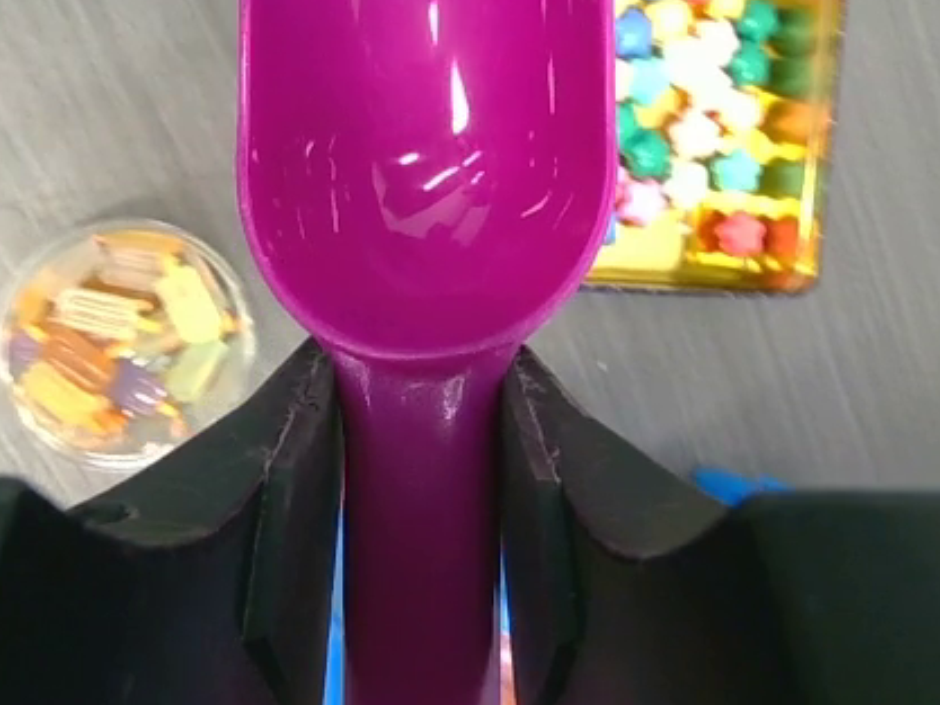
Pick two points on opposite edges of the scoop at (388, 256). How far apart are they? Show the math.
Actual size: about 4.7 cm
Edges: (255, 256), (591, 256)
Size in the image = 591 - 255 = 336 px
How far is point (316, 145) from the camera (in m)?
0.14
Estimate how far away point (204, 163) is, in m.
0.35
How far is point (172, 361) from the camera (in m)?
0.33
